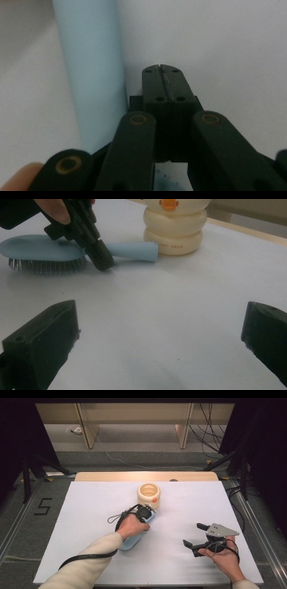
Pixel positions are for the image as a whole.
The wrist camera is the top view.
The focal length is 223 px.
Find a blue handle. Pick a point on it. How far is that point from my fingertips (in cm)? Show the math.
Where the fingertips would meet: at (160, 83), depth ~ 11.4 cm
Blue handle: at (85, 43), depth ~ 8.0 cm
Ahead = object depth - fingertip depth = 8.0 - 11.4 = -3.4 cm
Right of the fingertips ~ -3.0 cm
Down from the fingertips ~ -1.7 cm
Straight-line distance = sqrt(ahead**2 + right**2 + down**2) = sqrt((-3.4)**2 + (-3.0)**2 + (-1.7)**2) = 4.8 cm
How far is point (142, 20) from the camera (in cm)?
12.4
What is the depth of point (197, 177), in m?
0.067
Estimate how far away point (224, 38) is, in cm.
12.6
